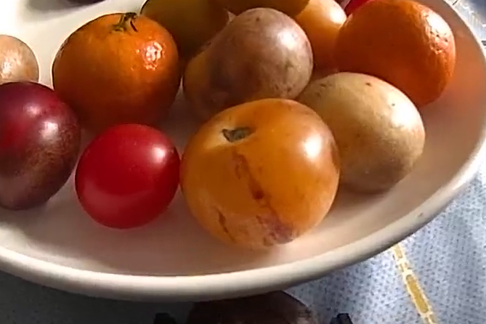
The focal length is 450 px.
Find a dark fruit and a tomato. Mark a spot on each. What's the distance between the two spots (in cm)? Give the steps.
Dark fruit: at (17, 137), depth ≈ 11.3 cm
Tomato: at (131, 170), depth ≈ 11.8 cm
Gap across the image ≈ 3.5 cm
Depth gap = 11.8 − 11.3 = 0.5 cm
Straight-line distance = √(gap across the image² + depth gap²) = √(3.5² + 0.5²) = 3.5 cm
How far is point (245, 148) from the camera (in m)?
0.108
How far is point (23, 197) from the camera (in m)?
0.120
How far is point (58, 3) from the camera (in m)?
0.211
